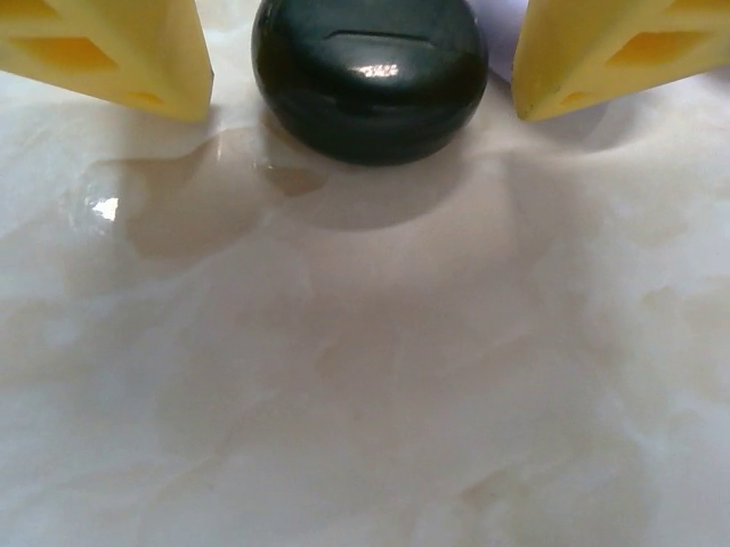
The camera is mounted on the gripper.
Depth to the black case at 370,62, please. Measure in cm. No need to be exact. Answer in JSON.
{"value_cm": 8}

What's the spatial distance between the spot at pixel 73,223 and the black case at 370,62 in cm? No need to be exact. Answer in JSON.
{"value_cm": 6}

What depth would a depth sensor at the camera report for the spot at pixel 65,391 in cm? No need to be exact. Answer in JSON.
{"value_cm": 7}

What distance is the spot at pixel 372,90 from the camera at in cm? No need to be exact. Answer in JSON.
{"value_cm": 8}

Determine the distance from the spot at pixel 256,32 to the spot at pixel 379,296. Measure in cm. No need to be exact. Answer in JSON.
{"value_cm": 6}

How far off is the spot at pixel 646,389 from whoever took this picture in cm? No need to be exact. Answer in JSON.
{"value_cm": 9}

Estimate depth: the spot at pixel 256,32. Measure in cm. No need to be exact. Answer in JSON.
{"value_cm": 9}

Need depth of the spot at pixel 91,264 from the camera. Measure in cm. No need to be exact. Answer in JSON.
{"value_cm": 8}

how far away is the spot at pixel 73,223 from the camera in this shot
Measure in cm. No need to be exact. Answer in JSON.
{"value_cm": 9}

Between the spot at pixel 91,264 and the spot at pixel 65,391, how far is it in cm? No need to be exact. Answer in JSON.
{"value_cm": 2}

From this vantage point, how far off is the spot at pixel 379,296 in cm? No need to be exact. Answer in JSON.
{"value_cm": 9}

